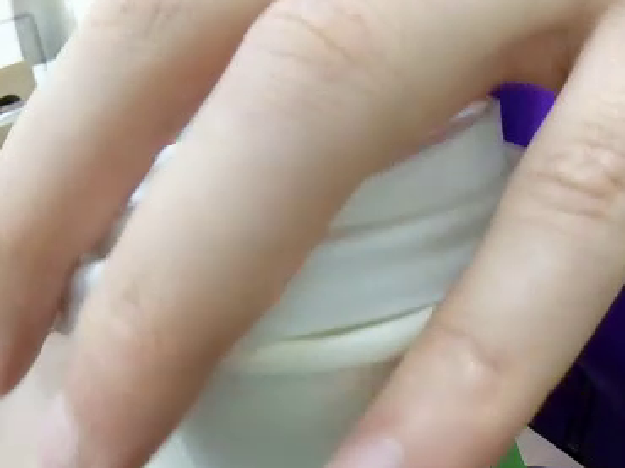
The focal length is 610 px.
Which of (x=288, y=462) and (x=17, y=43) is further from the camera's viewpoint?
(x=17, y=43)

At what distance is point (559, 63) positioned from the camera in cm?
7.9

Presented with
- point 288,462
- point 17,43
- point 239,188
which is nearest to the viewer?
point 239,188

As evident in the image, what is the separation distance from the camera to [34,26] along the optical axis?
545.5cm

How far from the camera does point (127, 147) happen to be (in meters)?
0.080

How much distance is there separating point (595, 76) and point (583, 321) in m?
0.030

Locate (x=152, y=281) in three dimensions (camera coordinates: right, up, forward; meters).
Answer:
(-0.018, -0.005, 0.067)

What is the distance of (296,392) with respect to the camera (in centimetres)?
8.3

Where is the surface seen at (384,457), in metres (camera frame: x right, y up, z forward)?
(0.009, -0.026, 0.068)

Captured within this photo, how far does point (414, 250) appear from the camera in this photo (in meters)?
0.080

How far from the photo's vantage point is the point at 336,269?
79mm

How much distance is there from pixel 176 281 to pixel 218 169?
13mm

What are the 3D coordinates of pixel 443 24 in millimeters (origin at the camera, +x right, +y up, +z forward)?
(15, 24, 67)

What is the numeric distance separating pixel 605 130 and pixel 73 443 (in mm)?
76

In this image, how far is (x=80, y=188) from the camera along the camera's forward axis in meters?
0.079

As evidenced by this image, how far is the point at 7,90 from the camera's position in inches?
19.55

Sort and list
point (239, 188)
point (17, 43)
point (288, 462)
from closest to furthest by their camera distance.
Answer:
point (239, 188) < point (288, 462) < point (17, 43)

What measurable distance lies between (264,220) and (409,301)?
2.6 centimetres

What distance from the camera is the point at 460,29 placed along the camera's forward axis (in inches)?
2.68

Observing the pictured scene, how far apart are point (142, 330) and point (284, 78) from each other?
3.2 cm

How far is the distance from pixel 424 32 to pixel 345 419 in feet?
0.174

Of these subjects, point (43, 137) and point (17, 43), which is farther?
point (17, 43)

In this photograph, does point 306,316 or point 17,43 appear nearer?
point 306,316
